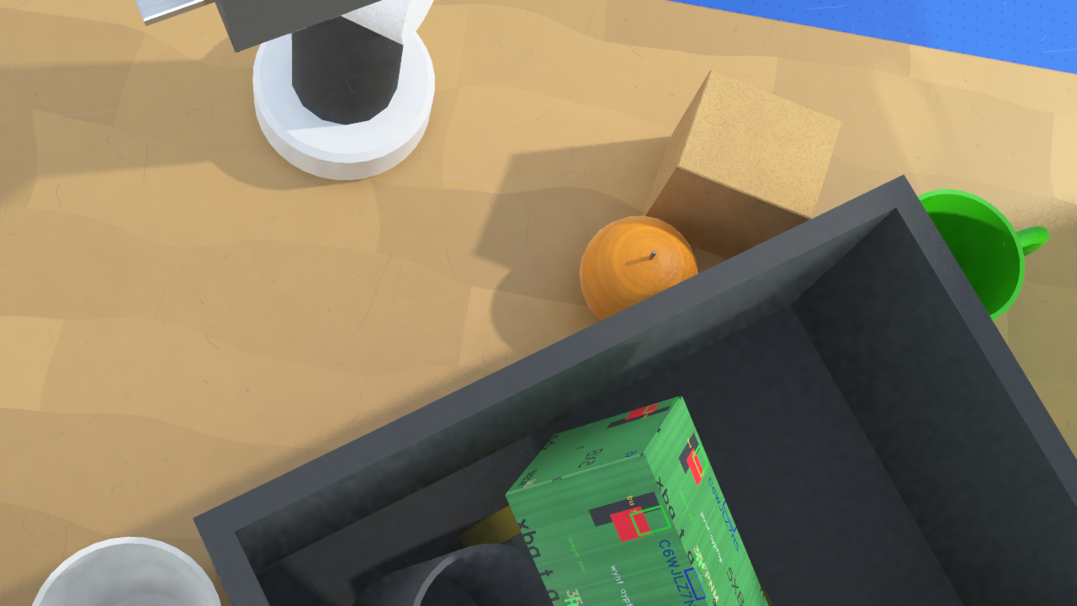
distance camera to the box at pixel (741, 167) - 81.1 cm.
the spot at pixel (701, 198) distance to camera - 83.1 cm.
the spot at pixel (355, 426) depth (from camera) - 83.3 cm.
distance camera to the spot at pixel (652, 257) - 81.7 cm.
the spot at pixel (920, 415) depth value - 80.3 cm.
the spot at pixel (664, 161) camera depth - 89.3 cm.
